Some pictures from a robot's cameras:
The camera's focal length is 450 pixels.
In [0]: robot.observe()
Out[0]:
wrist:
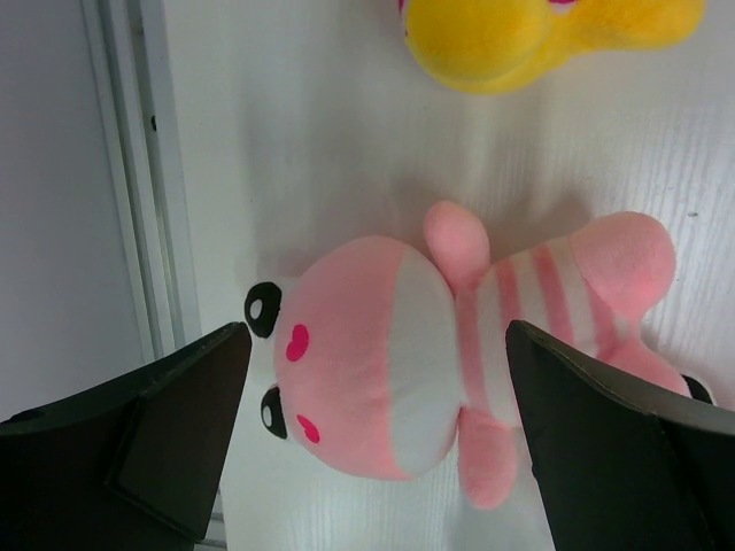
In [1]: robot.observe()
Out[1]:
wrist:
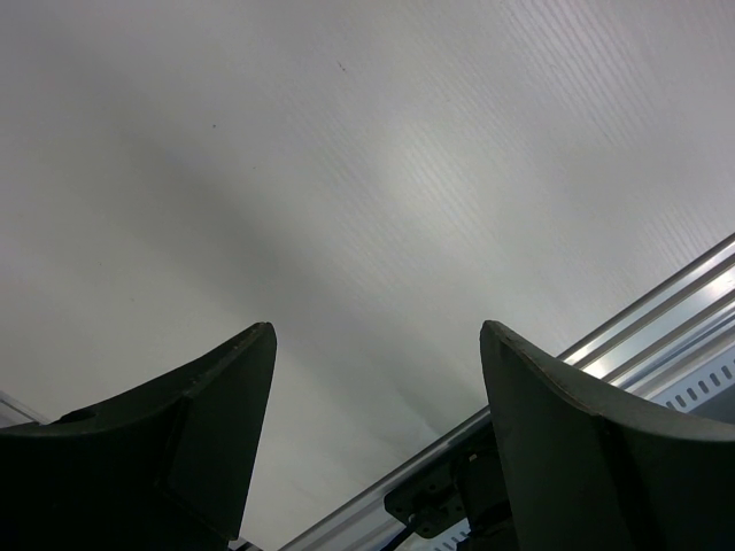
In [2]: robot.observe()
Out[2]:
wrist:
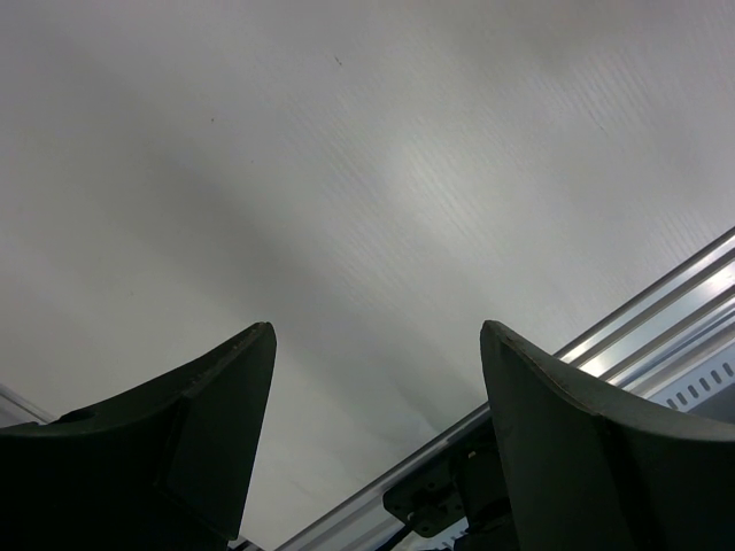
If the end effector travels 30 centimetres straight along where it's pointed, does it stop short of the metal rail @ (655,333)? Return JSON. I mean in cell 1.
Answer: {"estimate": false}
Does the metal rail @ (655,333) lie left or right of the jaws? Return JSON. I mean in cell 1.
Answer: {"estimate": "right"}
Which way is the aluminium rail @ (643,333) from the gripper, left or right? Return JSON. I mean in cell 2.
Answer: {"estimate": "right"}
